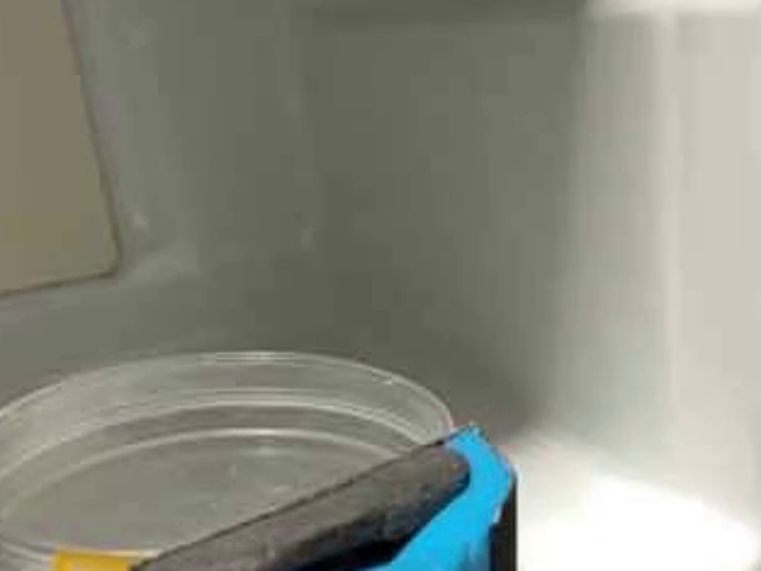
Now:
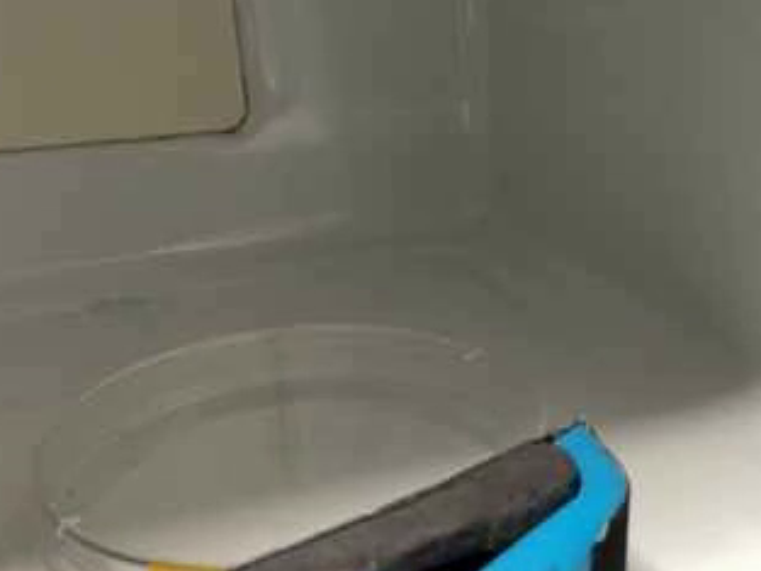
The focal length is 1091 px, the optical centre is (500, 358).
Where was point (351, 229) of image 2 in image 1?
[219, 343]
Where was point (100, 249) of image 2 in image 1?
[4, 382]
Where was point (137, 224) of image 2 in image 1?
[34, 358]
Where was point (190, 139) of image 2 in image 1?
[75, 284]
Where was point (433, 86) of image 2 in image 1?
[276, 220]
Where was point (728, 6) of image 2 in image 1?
[473, 151]
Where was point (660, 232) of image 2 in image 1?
[456, 319]
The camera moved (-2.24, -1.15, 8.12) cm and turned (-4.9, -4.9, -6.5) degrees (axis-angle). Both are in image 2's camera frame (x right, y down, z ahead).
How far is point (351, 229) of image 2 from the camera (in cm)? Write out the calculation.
In image 1: (219, 343)
Lens distortion: small
With the camera's turn undone = (219, 343) rotated by (4.9, 4.9, 6.5) degrees = (324, 224)
Disparity in x = 324 - 351 = -27 px
Pixels from centre = 324 - 500 = -176 px
Depth = (focal length × move right - pixels from centre × move ahead) / disparity = (1091 × (-2.24) - (-176) × 8.12) / (-27) = (-2443.84 - (-1429.12)) / (-27) = -1014.72 / (-27) = 37.6 cm
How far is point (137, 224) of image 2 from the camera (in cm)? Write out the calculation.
In image 1: (34, 358)
Lens distortion: small
With the camera's turn undone = (34, 358) rotated by (4.9, 4.9, 6.5) degrees = (146, 220)
Disparity in x = 146 - 137 = 9 px, too small to triangulate
Depth by eye ≈ 36.2 cm
